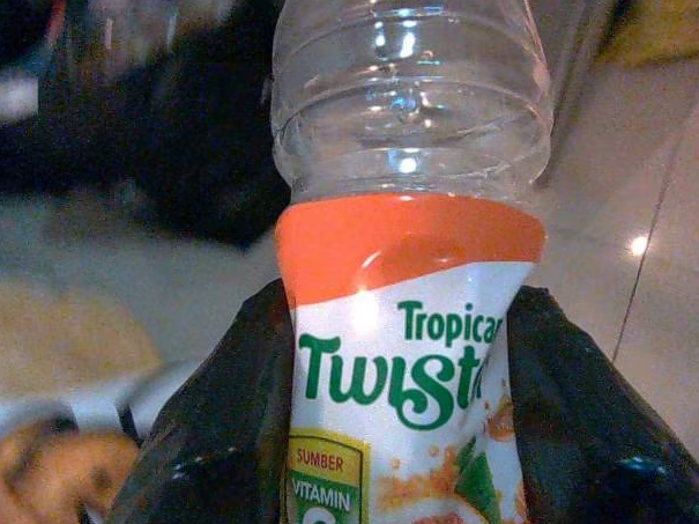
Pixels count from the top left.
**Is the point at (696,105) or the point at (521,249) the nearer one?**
the point at (521,249)

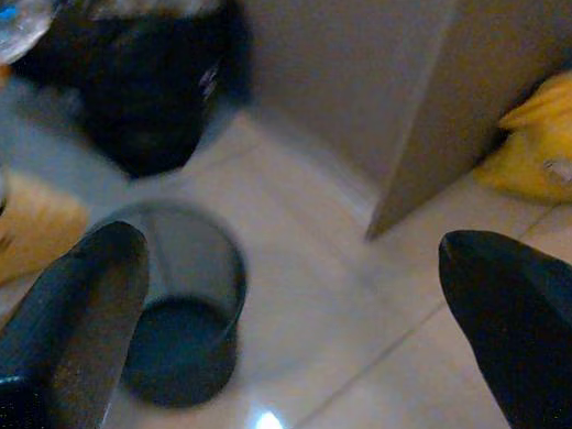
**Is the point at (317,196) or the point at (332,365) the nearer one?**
the point at (332,365)

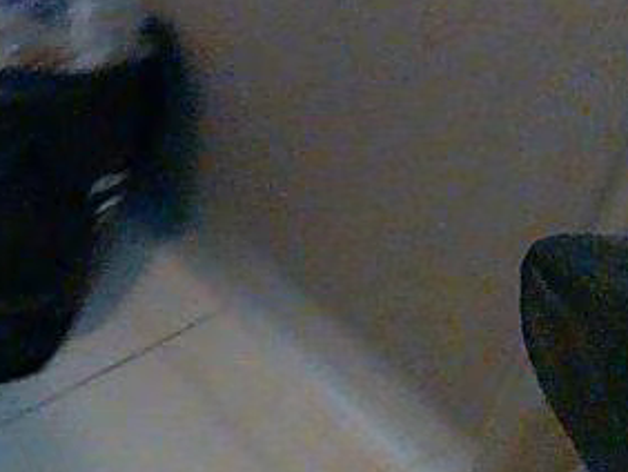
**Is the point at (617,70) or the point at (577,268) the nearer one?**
the point at (577,268)

